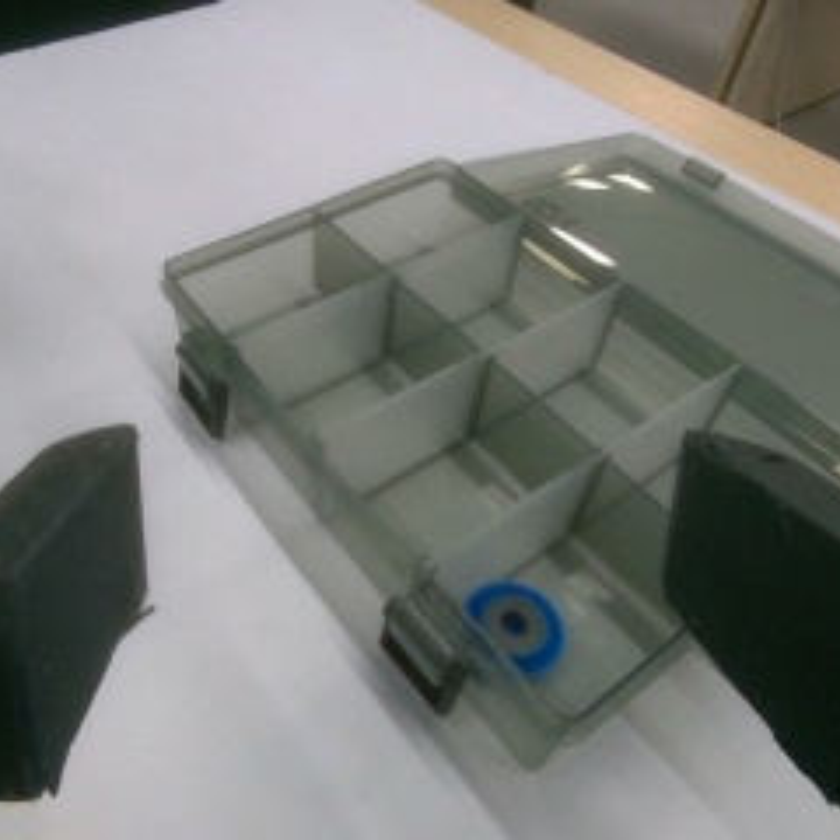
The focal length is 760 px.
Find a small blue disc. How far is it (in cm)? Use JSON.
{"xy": [509, 607], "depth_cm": 21.7}
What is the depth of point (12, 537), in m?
0.062
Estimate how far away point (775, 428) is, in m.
0.244
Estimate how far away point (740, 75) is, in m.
1.587
